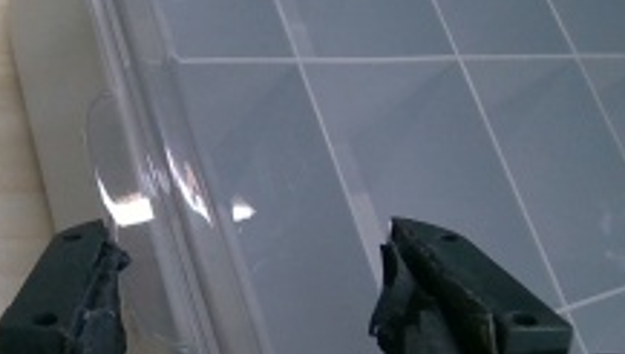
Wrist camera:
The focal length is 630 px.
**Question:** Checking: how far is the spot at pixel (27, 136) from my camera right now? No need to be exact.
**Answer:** 18 centimeters

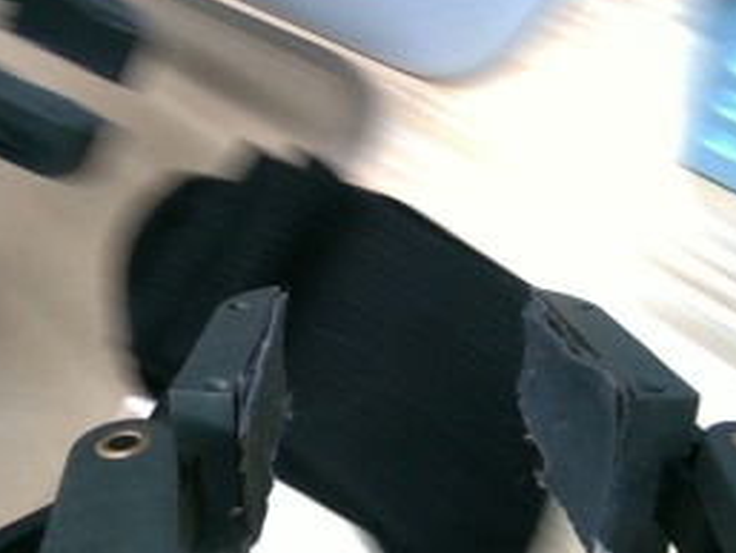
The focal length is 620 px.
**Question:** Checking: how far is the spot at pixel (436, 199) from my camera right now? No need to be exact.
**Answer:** 21 centimeters

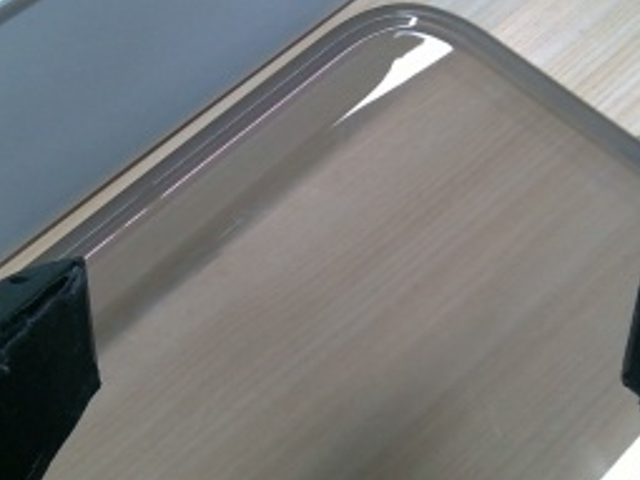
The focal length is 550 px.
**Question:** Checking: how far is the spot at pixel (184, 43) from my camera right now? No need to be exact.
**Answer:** 15 centimeters

